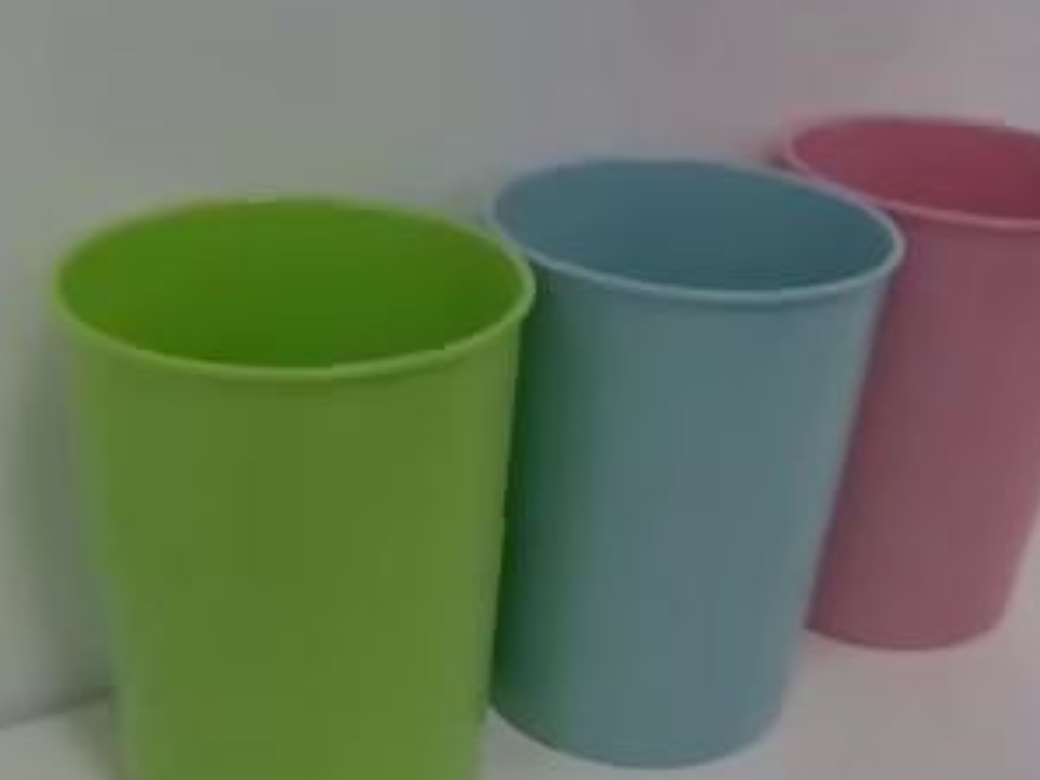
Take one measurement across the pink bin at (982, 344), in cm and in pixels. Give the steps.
Physical size ≈ 25.5 cm
Edge pixels: (954, 123), (996, 625)
Size in the image = √((996 - 954)² + (625 - 123)²) = 504 px
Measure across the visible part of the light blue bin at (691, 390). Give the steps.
Physical size ≈ 26.5 cm
Edge pixels: (696, 162), (696, 760)
Size in the image = 760 - 162 = 598 px
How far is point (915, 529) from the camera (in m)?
0.645
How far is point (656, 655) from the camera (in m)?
0.569
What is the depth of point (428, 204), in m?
0.595
